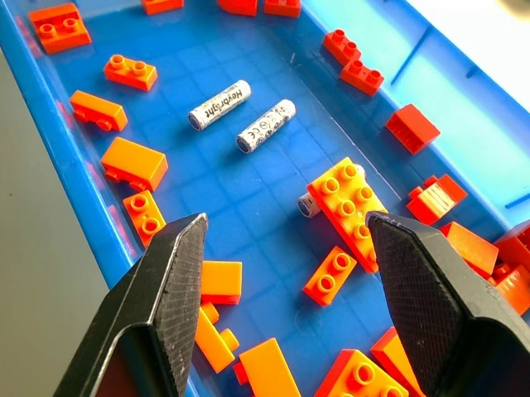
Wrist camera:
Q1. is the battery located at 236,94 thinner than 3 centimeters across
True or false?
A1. True.

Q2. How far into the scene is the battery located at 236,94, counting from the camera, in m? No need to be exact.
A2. About 0.22 meters.

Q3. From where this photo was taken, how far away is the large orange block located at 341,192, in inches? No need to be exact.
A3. Depth: 7 inches.

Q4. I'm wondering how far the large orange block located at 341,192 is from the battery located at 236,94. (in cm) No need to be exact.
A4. The distance is about 10 centimeters.

